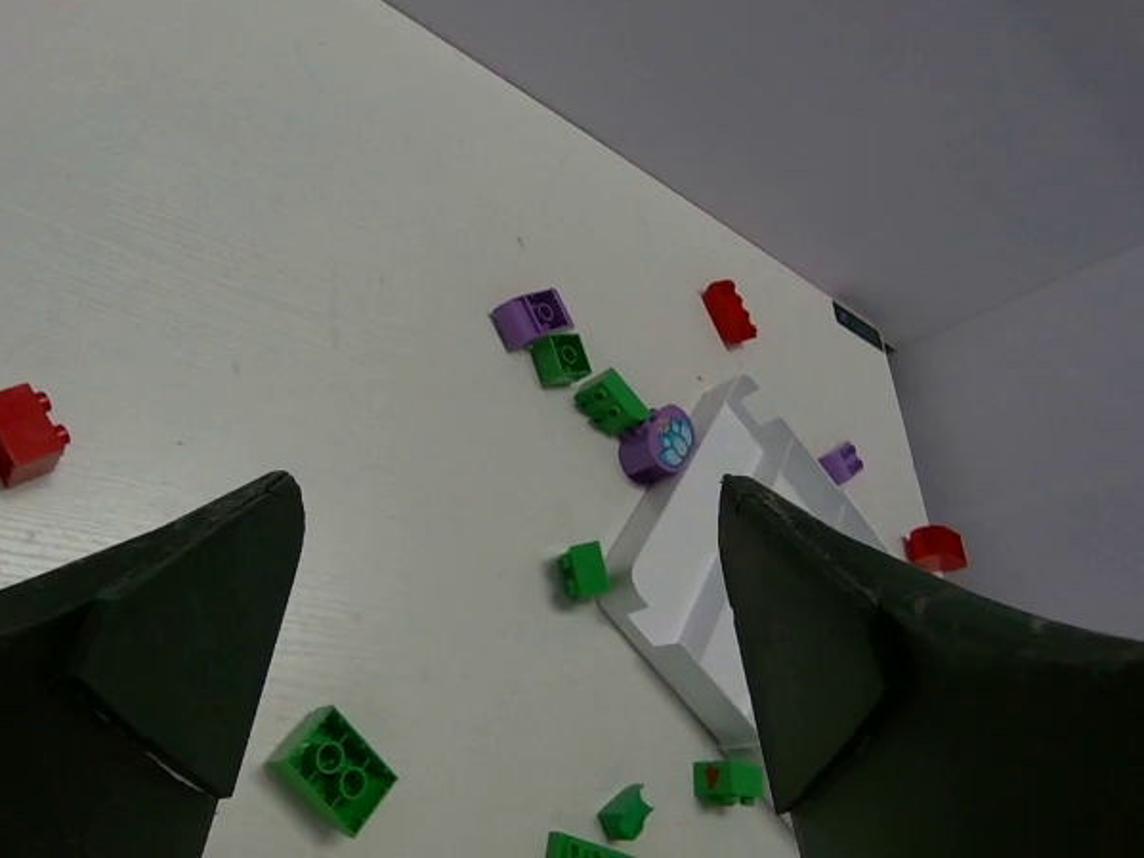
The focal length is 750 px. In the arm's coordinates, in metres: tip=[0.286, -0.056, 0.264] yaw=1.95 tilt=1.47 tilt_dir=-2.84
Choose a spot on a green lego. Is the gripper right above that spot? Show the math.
Green lego: at (325, 761)
Where the gripper would land: (149, 684)
Offset right in the picture ≈ 0.079 m
Offset up in the picture ≈ -0.024 m
Picture right, in the arm's axes = (cos(yaw), sin(yaw)) = (cos(1.95), sin(1.95)) = (-0.370, 0.929)
Picture up, in the arm's axes = (-sin(yaw), cos(yaw)) = (-0.929, -0.370)
Move = offset right · picture right + offset up · picture up = 0.079 · (-0.370, 0.929) + (-0.024) · (-0.929, -0.370) = (-0.007, 0.082) m
Target = tip + move = (0.286, -0.056) + (-0.007, 0.082) = (0.279, 0.026) m
Length of the move = √((-0.007)² + 0.082²) = 0.082 m
Lined up (within 0.02 m)? 0.082 ≥ 0.02, so no
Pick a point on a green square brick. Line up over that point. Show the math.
Green square brick: at (558, 356)
Where the gripper would land: (149, 684)
Offset right in the picture ≈ 0.202 m
Offset up in the picture ≈ 0.246 m
Picture right, in the arm's axes = (cos(yaw), sin(yaw)) = (cos(1.95), sin(1.95)) = (-0.370, 0.929)
Picture up, in the arm's axes = (-sin(yaw), cos(yaw)) = (-0.929, -0.370)
Move = offset right · picture right + offset up · picture up = 0.202 · (-0.370, 0.929) + 0.246 · (-0.929, -0.370) = (-0.303, 0.097) m
Target = tip + move = (0.286, -0.056) + (-0.303, 0.097) = (-0.017, 0.041) m
Length of the move = √((-0.303)² + 0.097²) = 0.318 m
Lined up before moving (within 0.02 m)? 0.318 ≥ 0.02, so no
